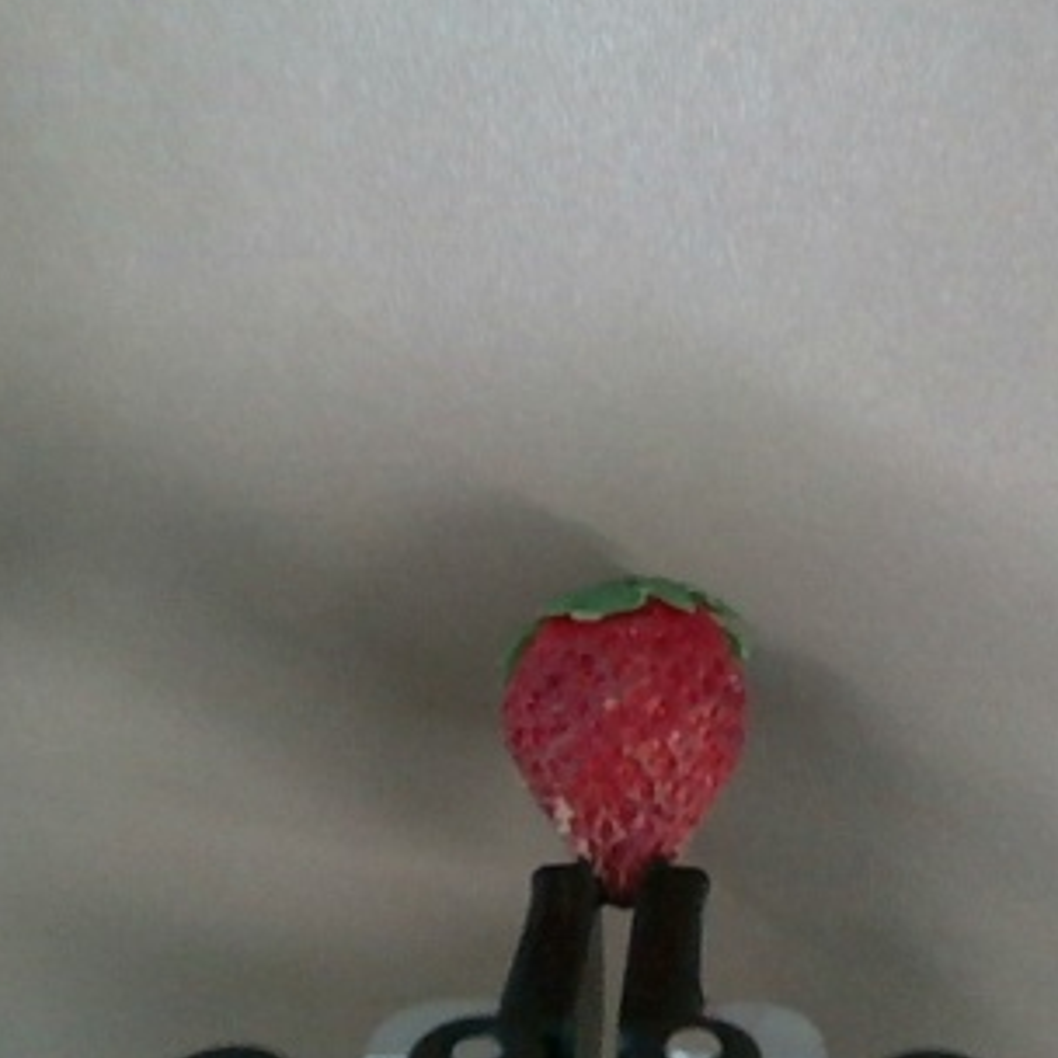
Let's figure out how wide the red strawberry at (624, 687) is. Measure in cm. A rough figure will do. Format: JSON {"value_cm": 3}
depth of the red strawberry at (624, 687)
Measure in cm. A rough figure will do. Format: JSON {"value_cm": 15}
